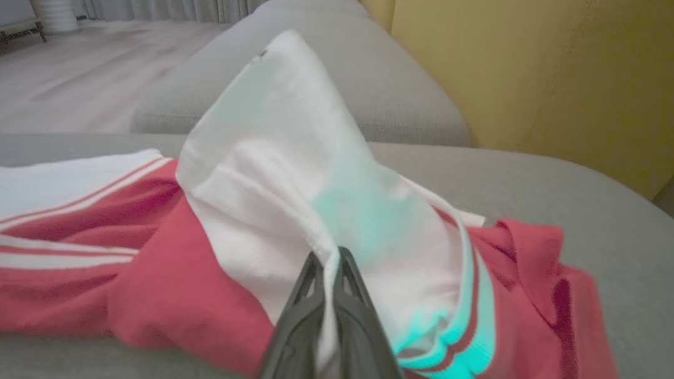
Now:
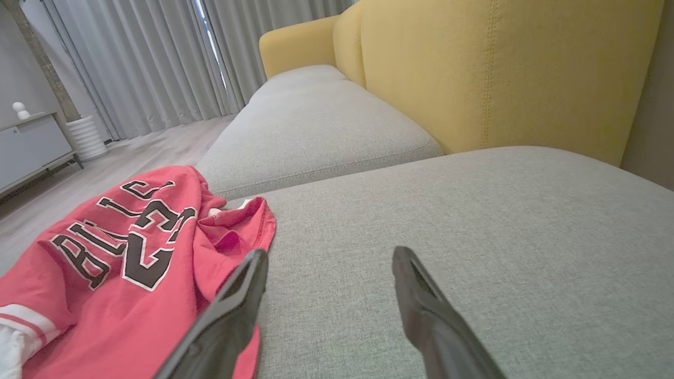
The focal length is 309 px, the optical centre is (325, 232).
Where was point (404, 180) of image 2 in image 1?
[440, 175]
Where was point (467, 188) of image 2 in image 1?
[523, 212]
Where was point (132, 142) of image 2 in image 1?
[110, 25]
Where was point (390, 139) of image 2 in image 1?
[416, 107]
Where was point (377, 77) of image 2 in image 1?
[408, 26]
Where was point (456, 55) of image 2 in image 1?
[528, 24]
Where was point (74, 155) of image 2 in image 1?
[38, 24]
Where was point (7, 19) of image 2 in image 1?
out of view
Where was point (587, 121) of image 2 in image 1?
[640, 152]
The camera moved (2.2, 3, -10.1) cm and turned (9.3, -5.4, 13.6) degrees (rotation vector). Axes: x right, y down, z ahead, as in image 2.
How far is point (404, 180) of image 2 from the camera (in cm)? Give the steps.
Match in image 1: (440, 175)
Lens distortion: small
With the camera's turn undone = (440, 175) rotated by (-9.3, 5.4, -13.6) degrees = (460, 195)
Parallax in x = 460 − 404 = 56 px
Pixels from centre = 460 − 325 = 135 px
Depth = (focal length × move right − pixels from centre × move ahead) ÷ parallax = (309 × 2.2 − 135 × (-10.1)) ÷ 56 = (679.8 − (-1363.5)) ÷ 56 = 2043.3 ÷ 56 = 36.5 cm
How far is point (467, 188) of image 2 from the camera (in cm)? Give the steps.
Match in image 1: (523, 212)
Lens distortion: small
With the camera's turn undone = (523, 212) rotated by (-9.3, 5.4, -13.6) degrees = (559, 210)
Parallax in x = 559 − 467 = 92 px
Pixels from centre = 559 − 325 = 234 px
Depth = (focal length × move right − pixels from centre × move ahead) ÷ parallax = (309 × 2.2 − 234 × (-10.1)) ÷ 92 = (679.8 − (-2363.4)) ÷ 92 = 3043.2 ÷ 92 = 33.1 cm
